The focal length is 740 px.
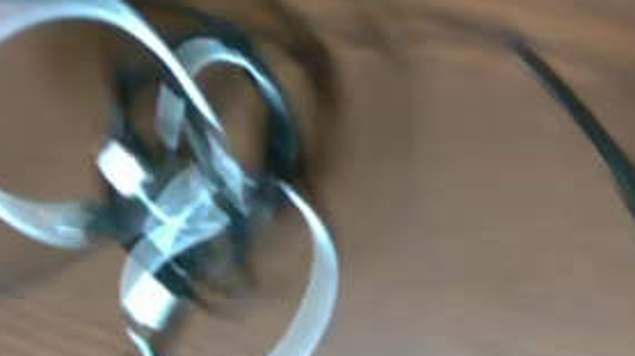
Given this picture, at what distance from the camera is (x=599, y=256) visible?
252 mm

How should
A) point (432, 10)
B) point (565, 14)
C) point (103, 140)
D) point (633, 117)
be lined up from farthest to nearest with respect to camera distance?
point (103, 140) > point (432, 10) > point (565, 14) > point (633, 117)

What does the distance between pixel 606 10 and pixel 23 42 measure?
29.0cm

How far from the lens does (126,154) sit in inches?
13.65

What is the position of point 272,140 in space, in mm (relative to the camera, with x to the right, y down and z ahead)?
(-18, -16, 324)

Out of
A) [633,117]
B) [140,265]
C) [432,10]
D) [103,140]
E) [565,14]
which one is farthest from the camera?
[103,140]

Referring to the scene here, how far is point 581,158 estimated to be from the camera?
0.264m

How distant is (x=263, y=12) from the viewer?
345 mm

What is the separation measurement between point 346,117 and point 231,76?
0.062 meters

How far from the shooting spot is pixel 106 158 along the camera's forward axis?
354 mm

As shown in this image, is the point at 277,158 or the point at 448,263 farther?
the point at 277,158

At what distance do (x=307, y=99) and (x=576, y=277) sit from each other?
136 mm

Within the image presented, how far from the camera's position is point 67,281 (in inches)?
13.81

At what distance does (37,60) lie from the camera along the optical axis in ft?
1.303

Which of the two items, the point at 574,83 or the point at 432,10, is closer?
the point at 574,83

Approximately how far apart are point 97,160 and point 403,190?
0.503 ft

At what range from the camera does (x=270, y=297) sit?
0.304 m

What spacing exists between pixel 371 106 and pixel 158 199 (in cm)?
10.1

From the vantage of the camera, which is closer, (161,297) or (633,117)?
(633,117)

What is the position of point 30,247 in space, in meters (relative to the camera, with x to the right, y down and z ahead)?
(-0.132, 0.033, 0.367)

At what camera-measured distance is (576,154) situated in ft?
0.870

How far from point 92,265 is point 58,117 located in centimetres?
8.0

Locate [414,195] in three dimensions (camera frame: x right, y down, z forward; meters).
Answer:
(0.039, 0.007, 0.289)
